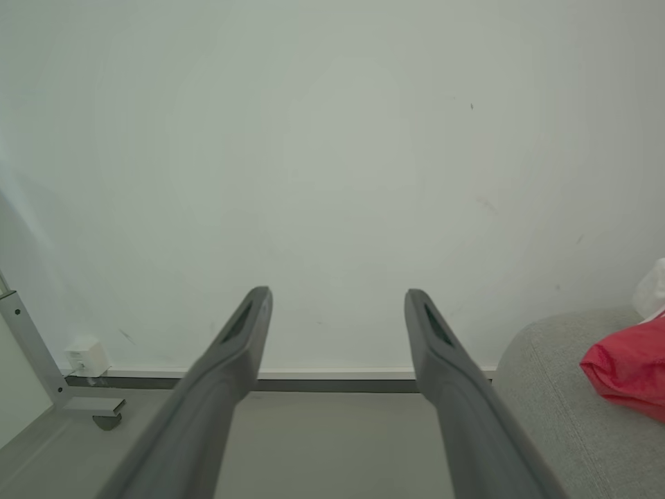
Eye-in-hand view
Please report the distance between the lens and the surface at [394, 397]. 28.5 in.
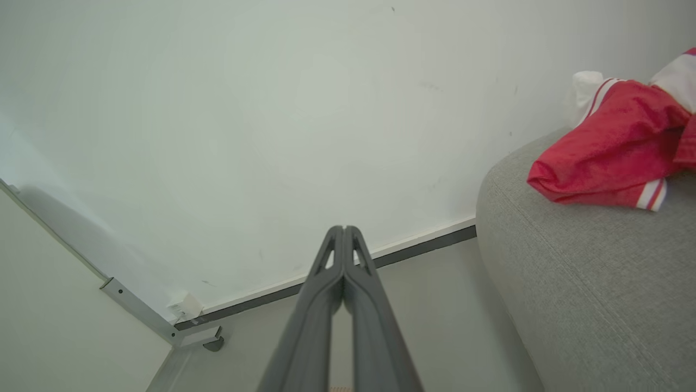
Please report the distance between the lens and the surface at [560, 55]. 19.6 in.
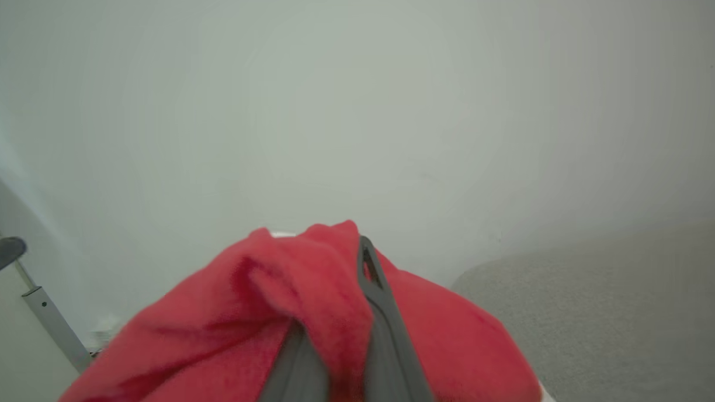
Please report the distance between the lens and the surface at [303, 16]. 20.1 in.
